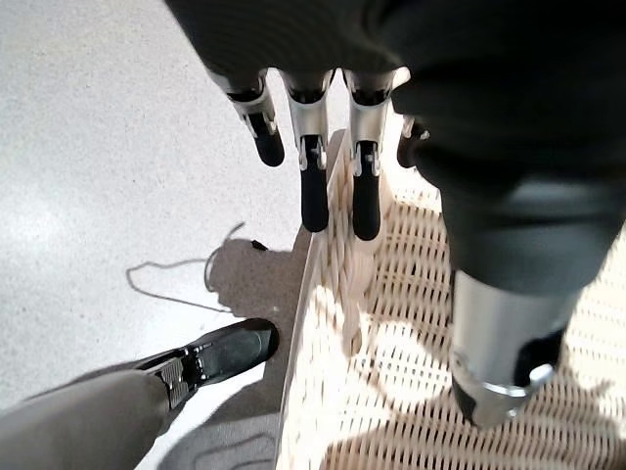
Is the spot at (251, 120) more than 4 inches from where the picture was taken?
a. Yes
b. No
a
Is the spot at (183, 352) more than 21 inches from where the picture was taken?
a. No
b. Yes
a
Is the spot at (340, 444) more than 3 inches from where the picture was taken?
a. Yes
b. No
a
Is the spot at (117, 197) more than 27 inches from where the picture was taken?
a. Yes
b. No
b
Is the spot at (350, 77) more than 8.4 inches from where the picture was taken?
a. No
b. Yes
a
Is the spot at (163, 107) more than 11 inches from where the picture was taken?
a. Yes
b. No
a
